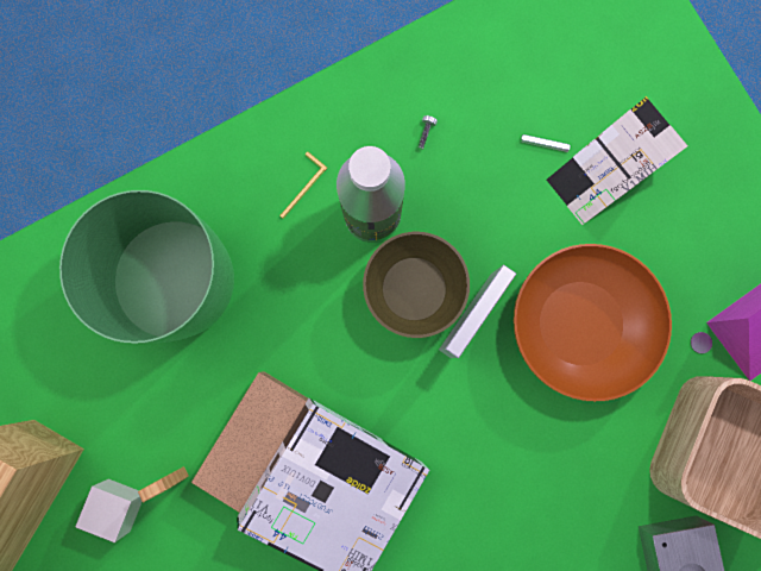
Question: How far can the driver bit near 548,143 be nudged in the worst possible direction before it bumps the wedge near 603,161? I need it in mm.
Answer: Roughly 8 mm

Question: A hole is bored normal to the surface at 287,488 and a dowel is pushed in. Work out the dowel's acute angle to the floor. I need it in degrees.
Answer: Roughly 74 degrees

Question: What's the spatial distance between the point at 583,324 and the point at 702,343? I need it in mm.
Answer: Roughly 115 mm

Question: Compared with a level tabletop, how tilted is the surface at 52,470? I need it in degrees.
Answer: Roughly 90 degrees

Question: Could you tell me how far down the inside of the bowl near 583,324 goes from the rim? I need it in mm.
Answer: Roughly 36 mm

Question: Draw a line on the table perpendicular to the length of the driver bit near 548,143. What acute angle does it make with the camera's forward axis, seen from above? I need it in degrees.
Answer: Roughly 13 degrees

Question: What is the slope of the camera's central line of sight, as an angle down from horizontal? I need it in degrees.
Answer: Roughly 84 degrees

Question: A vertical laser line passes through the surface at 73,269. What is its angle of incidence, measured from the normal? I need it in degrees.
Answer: Roughly 89 degrees

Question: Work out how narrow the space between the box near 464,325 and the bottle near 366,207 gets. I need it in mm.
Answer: Roughly 98 mm

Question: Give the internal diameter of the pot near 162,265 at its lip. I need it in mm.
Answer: Roughly 122 mm

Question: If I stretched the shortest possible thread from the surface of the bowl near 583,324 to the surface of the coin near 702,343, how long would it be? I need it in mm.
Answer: Roughly 46 mm

